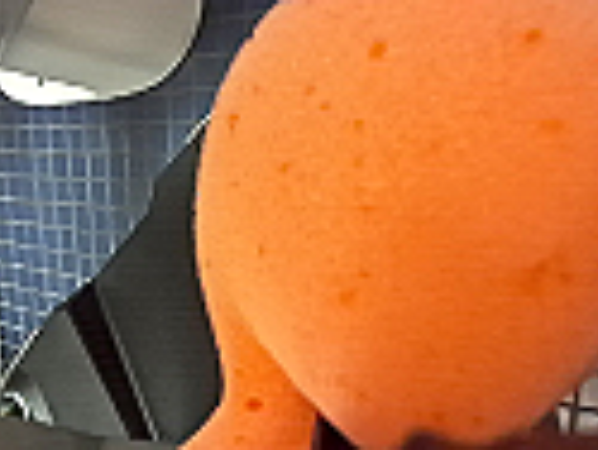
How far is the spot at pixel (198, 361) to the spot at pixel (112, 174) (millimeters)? 492 millimeters
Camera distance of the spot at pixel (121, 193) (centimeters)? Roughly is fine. 79 centimeters
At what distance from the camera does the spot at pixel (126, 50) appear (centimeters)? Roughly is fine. 62 centimeters
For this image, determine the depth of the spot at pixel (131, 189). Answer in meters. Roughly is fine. 0.78 meters
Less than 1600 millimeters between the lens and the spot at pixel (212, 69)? Yes
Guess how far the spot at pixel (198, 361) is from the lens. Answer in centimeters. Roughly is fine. 45 centimeters
